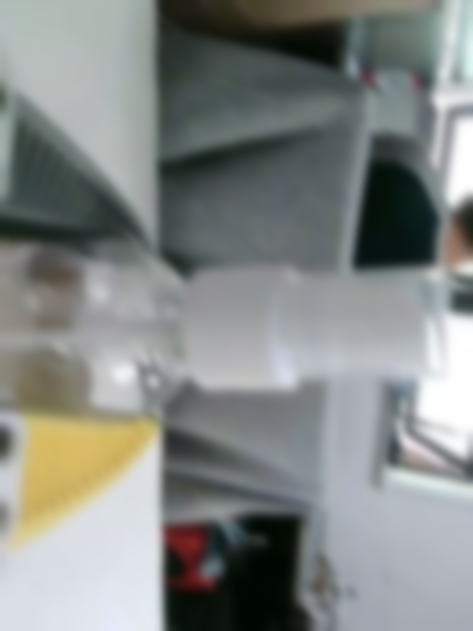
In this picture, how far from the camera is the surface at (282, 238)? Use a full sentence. In camera coordinates, the surface at (282, 238) has a depth of 44.7 cm.
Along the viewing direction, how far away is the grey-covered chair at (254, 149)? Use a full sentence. The photo places the grey-covered chair at (254, 149) at a depth of 45.8 cm.
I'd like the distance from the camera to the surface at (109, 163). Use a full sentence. From where the picture was taken, the surface at (109, 163) is about 40.2 cm away.
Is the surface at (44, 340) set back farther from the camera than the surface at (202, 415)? no
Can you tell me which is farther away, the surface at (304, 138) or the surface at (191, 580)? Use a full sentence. When the surface at (304, 138) and the surface at (191, 580) are compared by camera distance, the farther is the surface at (191, 580).
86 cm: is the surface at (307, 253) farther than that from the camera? no
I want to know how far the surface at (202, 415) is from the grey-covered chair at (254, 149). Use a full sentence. The Euclidean distance from the surface at (202, 415) to the grey-covered chair at (254, 149) measures 29.3 cm.
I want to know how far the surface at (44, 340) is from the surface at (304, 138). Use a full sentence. A string stretched from the surface at (44, 340) to the surface at (304, 138) would measure 40.2 cm.
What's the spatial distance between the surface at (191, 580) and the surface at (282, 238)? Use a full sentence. Going straight from the surface at (191, 580) to the surface at (282, 238) covers 128.7 cm.
